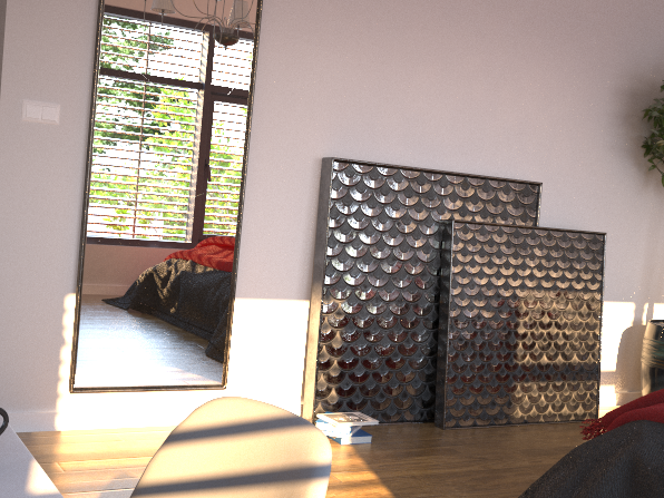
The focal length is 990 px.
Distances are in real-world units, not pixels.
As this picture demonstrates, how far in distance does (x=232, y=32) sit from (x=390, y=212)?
1090mm

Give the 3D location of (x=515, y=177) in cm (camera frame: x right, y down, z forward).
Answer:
(96, -37, 511)

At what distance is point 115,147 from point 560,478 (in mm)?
2194

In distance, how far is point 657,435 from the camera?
3294mm

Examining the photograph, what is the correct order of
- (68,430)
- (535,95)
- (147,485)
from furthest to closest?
1. (535,95)
2. (68,430)
3. (147,485)

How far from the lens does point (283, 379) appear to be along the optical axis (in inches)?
182

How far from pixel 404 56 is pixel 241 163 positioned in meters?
0.98

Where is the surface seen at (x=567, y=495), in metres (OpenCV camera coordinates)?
(0.83, 0.87, 3.40)

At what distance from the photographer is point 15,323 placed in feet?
13.2

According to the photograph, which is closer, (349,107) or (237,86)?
(237,86)

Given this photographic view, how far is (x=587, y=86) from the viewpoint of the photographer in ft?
17.3

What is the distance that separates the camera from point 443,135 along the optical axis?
192 inches

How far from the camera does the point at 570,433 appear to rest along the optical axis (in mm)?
4876

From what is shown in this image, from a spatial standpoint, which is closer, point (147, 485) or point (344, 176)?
point (147, 485)

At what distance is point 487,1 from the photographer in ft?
16.1

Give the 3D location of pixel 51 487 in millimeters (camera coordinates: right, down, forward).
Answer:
(-352, 301, 1271)

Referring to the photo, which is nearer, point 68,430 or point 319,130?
point 68,430

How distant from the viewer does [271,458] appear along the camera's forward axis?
1.25 metres

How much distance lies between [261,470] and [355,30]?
357 cm

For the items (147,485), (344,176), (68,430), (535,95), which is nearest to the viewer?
(147,485)

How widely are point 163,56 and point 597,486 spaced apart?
2.42 metres

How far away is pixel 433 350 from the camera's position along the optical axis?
4839 millimetres

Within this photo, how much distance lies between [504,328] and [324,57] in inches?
62.9
